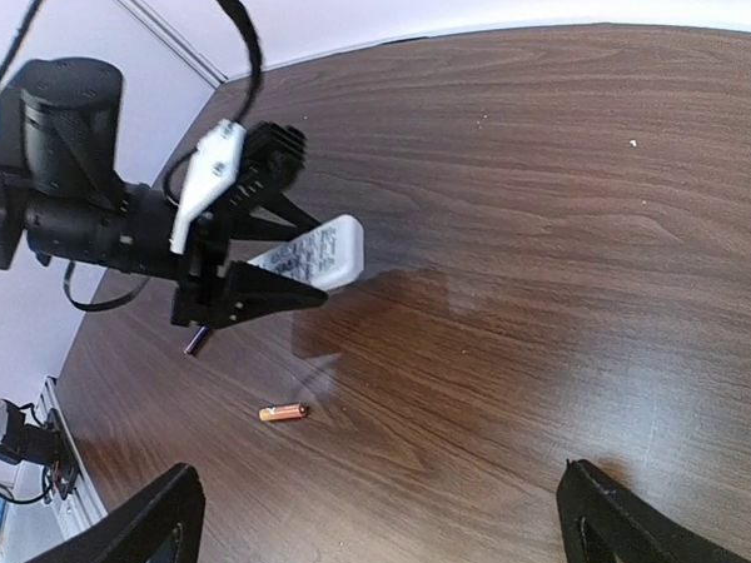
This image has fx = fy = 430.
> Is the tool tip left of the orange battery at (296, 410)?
Nope.
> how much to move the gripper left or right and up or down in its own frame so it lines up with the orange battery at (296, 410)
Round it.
Left 3 in and down 6 in.
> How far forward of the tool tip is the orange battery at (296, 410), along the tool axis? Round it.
7 in.
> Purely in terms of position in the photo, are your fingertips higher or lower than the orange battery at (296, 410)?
Lower.
